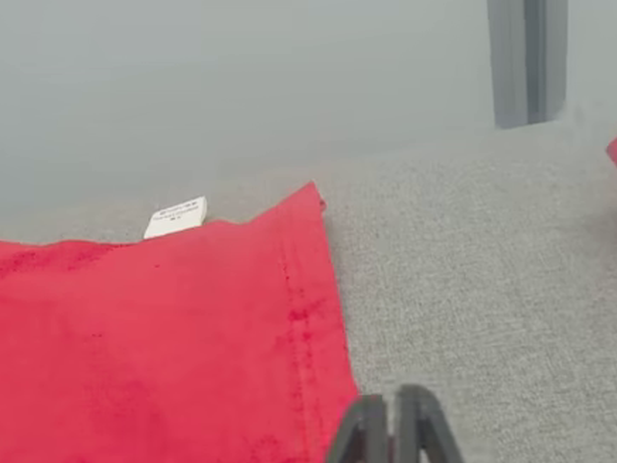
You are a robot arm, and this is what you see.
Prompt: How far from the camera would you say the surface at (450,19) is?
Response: 24.1 inches.

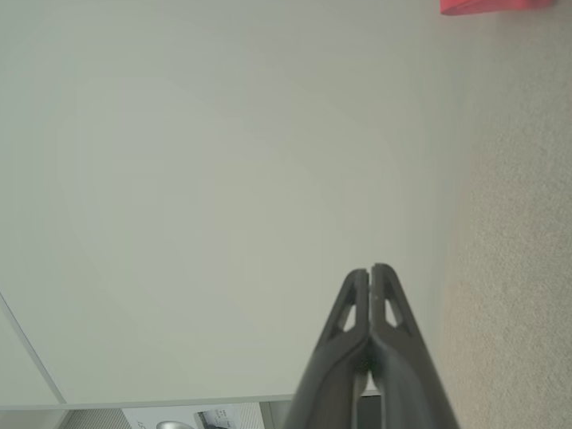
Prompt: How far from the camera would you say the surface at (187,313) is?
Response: 35.5 inches.

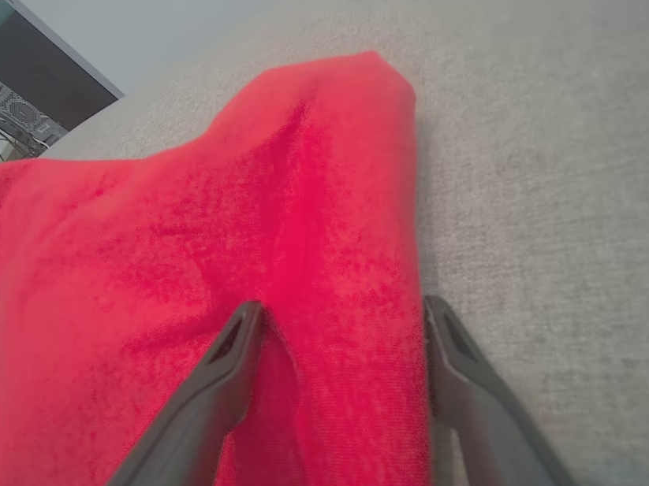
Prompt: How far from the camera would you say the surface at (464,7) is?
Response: 5.9 inches.

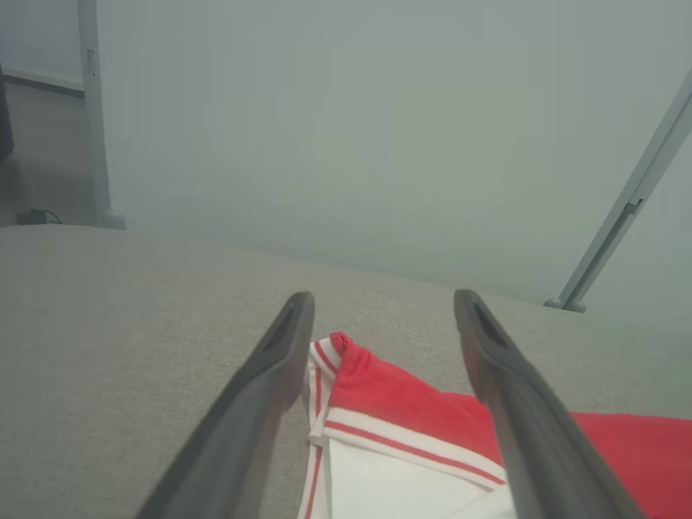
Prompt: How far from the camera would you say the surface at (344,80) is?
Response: 22.5 inches.

